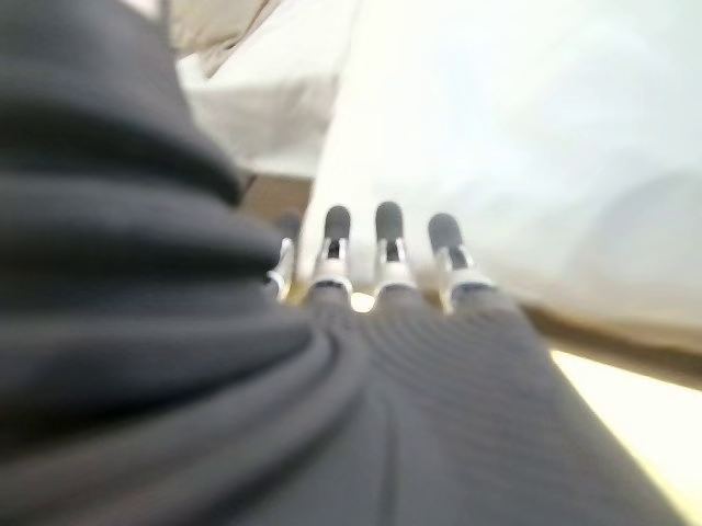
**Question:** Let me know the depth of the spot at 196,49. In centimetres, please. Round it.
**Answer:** 45

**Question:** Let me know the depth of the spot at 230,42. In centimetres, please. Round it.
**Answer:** 43

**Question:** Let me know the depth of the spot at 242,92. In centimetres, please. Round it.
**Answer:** 40

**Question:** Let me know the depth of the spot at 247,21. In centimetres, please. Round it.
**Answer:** 43

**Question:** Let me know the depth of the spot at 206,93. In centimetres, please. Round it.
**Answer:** 42

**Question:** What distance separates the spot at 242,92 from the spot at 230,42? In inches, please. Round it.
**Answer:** 3

